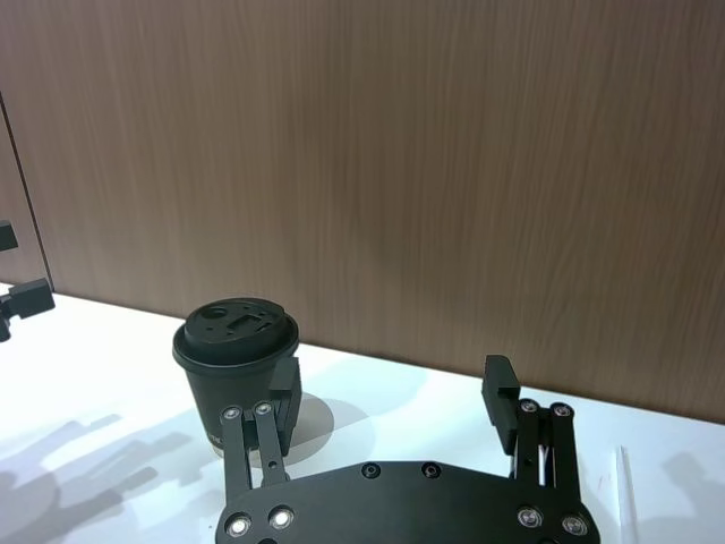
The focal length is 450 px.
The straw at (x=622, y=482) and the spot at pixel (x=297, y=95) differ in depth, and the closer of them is the straw at (x=622, y=482).
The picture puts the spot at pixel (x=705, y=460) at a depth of 13.5 inches.
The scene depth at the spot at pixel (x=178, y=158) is 18.4 inches.
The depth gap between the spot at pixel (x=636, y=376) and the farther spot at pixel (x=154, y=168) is 3.6 inches.
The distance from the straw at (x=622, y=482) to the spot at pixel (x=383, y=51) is 14.9 inches.
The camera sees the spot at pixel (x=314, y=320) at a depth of 19.2 inches.
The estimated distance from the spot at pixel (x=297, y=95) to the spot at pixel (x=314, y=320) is 9.0 inches.
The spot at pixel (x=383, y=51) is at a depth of 14.3 inches.
